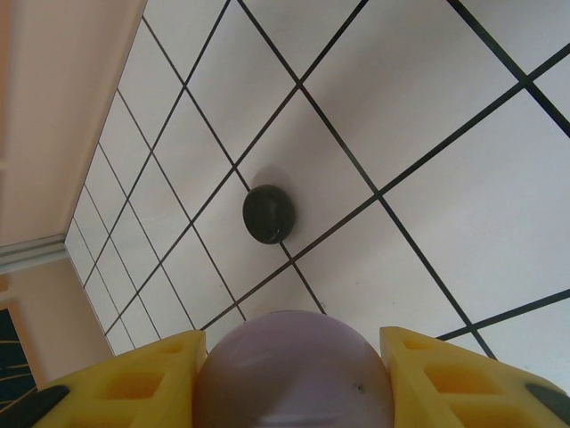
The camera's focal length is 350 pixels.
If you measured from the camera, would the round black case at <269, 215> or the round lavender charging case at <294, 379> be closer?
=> The round lavender charging case
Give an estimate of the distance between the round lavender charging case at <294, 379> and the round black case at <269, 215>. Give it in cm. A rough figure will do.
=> 20 centimetres
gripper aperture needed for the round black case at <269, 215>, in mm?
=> 47 millimetres
